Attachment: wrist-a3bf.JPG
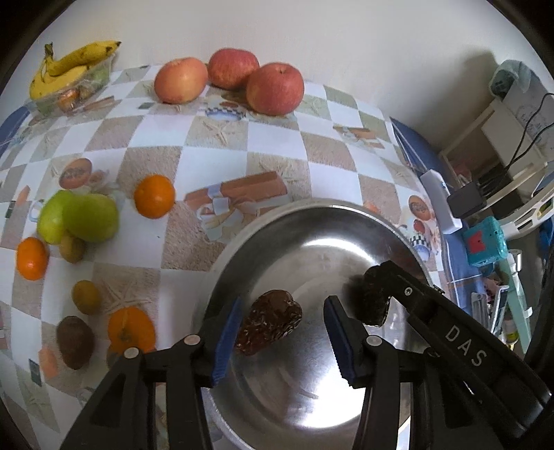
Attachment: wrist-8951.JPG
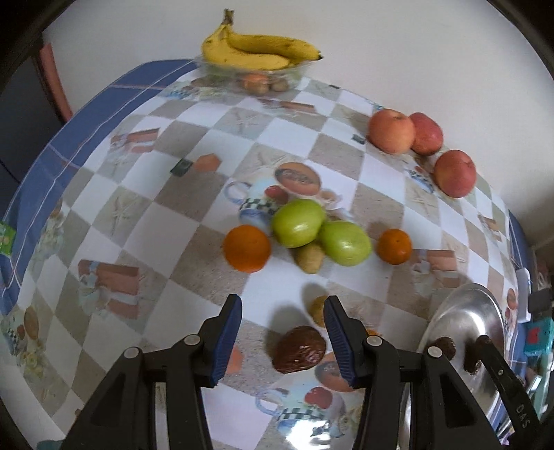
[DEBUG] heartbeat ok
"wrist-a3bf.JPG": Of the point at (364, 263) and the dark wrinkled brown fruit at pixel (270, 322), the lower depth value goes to the dark wrinkled brown fruit at pixel (270, 322).
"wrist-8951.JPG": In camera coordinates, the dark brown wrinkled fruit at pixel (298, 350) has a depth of 141 mm.
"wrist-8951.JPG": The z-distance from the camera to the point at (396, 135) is 232 mm.
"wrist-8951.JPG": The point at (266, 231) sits 202 mm from the camera.
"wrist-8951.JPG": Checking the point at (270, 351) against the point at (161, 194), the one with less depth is the point at (270, 351).
